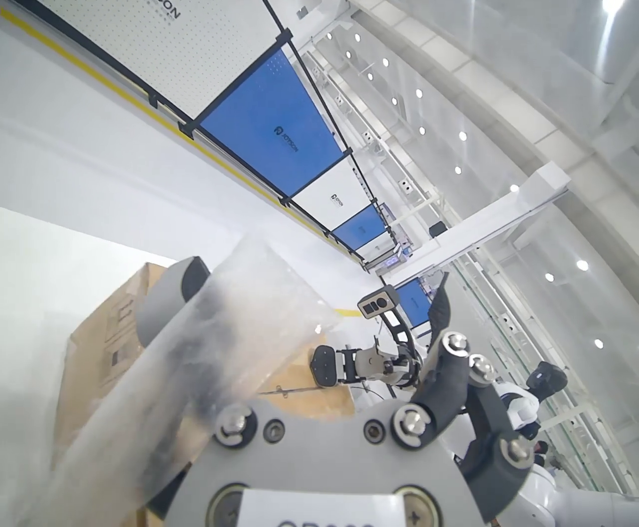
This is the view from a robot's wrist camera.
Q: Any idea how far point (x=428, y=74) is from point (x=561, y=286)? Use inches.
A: ~340.2 in
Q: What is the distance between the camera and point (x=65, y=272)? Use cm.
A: Looks like 28.2 cm.
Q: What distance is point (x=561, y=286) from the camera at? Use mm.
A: 7306 mm from the camera.
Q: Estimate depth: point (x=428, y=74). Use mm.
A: Approximately 8279 mm.
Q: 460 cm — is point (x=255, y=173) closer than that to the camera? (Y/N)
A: Y.
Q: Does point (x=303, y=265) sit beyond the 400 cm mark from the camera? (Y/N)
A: N.
